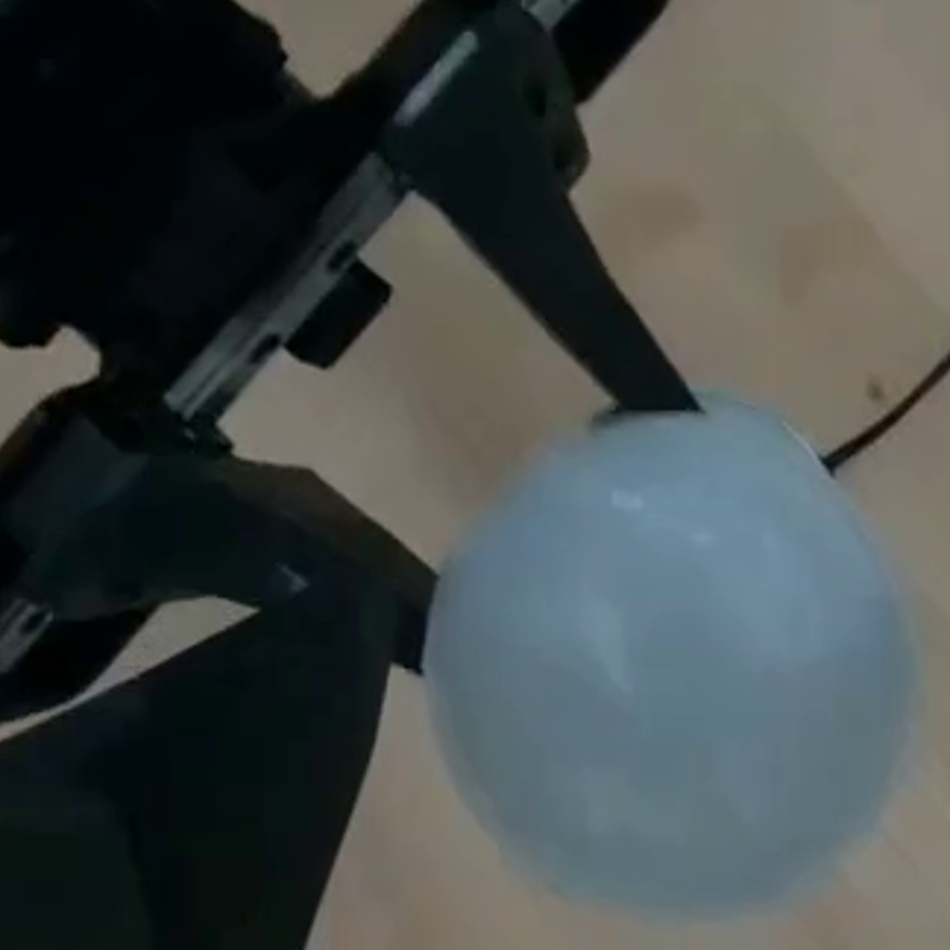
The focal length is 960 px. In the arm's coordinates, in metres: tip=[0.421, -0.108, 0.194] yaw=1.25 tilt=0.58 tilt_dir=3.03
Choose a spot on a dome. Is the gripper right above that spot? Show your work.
Dome: at (667, 643)
Where the gripper would land: (694, 591)
Offset right in the image ≈ -0.003 m
Offset up in the image ≈ -0.006 m
Image right, in the arm's axes = (cos(yaw), sin(yaw)) = (cos(1.25), sin(1.25)) = (0.315, 0.949)
Image up, in the arm's axes = (-sin(yaw), cos(yaw)) = (-0.949, 0.315)
Move = offset right · image right + offset up · image up = -0.003 · (0.315, 0.949) + (-0.006) · (-0.949, 0.315) = (0.005, -0.005) m
New position = tip + move = (0.421, -0.108) + (0.005, -0.005) = (0.426, -0.113) m
Length of the move = √(0.005² + (-0.005)²) = 0.007 m
Lined up (within 0.02 m)? 0.007 < 0.02, so yes
